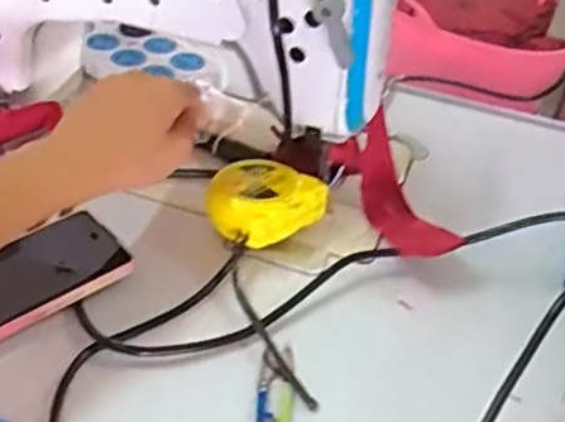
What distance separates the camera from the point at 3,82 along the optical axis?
61.6cm

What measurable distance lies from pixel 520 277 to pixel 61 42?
0.435 meters

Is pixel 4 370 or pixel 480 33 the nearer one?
pixel 4 370

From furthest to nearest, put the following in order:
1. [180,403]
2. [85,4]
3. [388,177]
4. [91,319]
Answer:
[388,177] → [85,4] → [91,319] → [180,403]

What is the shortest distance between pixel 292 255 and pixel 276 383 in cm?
11.9

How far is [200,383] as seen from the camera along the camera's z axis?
47.2 cm

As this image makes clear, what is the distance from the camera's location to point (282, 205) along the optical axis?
0.548 m

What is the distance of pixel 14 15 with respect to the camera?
59.0 centimetres

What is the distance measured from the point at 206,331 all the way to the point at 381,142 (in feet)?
0.747

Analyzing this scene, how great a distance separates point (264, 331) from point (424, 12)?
3.004 ft

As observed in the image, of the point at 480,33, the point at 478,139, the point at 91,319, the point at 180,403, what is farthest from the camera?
the point at 480,33

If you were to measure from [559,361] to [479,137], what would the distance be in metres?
0.266

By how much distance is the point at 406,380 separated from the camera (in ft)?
1.608

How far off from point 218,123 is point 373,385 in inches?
11.98

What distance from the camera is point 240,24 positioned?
52.2 cm

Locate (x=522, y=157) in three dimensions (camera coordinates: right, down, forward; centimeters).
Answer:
(22.2, -4.9, 68.5)

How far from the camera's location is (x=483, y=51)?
4.116ft

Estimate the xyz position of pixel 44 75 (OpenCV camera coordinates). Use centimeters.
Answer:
(-21.3, -12.2, 65.9)

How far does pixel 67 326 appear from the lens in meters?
0.506

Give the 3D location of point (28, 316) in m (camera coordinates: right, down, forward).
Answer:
(-0.170, 0.071, 0.487)

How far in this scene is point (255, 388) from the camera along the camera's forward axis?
46.9cm

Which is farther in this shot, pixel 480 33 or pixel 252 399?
pixel 480 33

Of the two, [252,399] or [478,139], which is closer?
[252,399]
